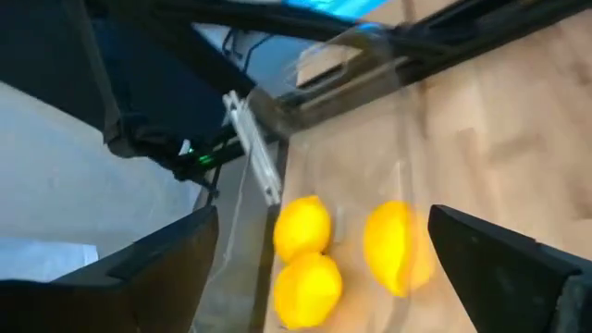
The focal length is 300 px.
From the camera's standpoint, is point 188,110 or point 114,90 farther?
point 188,110

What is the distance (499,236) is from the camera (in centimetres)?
7.9

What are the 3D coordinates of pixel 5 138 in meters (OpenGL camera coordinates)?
(-1.374, 0.139, -1.384)

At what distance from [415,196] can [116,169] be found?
198.4cm

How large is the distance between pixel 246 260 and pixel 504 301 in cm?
33.9

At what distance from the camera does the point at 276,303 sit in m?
0.256

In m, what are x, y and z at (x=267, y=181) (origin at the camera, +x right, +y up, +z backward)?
(-0.044, -0.018, -0.396)

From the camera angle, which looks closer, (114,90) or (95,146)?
(114,90)

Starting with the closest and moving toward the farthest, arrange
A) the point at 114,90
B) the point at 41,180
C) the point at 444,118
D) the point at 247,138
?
the point at 444,118
the point at 247,138
the point at 114,90
the point at 41,180

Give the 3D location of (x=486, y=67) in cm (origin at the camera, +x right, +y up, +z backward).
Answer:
(18.2, 9.9, -29.4)

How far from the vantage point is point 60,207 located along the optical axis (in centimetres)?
152.2

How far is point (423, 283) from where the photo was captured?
0.233m

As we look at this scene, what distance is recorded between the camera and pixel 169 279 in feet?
0.242

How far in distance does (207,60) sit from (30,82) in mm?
1672

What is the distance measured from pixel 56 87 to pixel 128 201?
0.722 metres

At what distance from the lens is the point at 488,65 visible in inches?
11.49

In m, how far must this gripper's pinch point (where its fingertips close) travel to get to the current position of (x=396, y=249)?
0.135

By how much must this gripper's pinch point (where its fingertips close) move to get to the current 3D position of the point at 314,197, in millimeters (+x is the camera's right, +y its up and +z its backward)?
(3, -12, -206)

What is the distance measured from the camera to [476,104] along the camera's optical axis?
0.281m

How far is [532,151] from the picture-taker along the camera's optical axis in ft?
0.763

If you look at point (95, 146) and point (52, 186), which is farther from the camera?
point (95, 146)

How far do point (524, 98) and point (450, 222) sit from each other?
230mm

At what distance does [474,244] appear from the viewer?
0.273 feet

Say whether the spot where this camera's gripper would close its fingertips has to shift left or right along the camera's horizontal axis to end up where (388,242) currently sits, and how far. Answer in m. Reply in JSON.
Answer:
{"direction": "right", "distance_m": 0.055}

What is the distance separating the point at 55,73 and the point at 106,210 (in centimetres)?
77.3

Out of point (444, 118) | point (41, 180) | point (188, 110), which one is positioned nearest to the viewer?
point (444, 118)

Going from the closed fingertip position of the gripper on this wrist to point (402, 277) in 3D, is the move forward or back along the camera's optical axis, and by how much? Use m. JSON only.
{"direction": "forward", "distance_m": 0.113}
